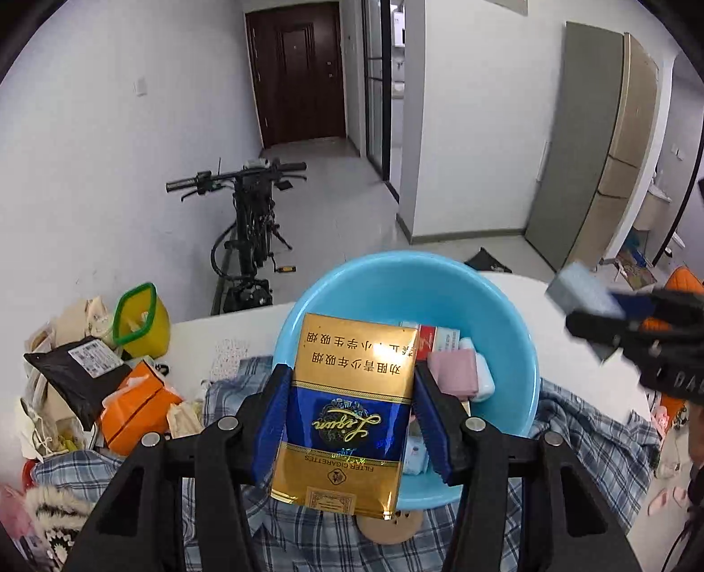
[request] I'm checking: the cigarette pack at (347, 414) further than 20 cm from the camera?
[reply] No
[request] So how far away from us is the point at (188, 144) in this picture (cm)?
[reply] Maybe 119.4 cm.
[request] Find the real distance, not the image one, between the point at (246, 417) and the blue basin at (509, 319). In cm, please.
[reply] roughly 32.6 cm
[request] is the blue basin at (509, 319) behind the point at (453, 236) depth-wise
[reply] No
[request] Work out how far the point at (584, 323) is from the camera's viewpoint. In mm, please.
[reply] Its depth is about 117 mm.
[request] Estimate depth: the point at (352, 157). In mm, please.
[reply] 3100 mm or so.
